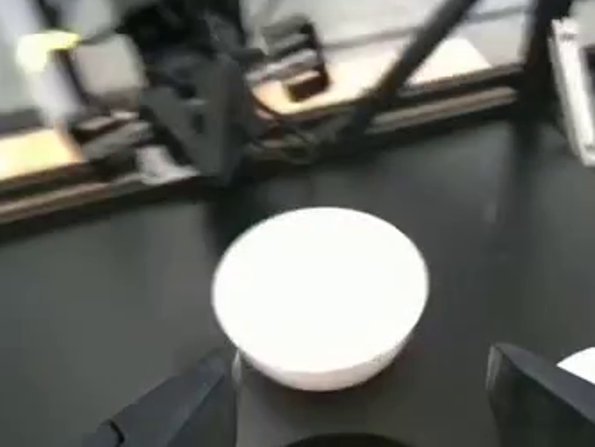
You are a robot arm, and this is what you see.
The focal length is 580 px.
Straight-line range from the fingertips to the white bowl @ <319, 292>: 37.0 centimeters.
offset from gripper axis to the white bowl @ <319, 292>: Left: 0.7 centimeters, down: 12.3 centimeters.
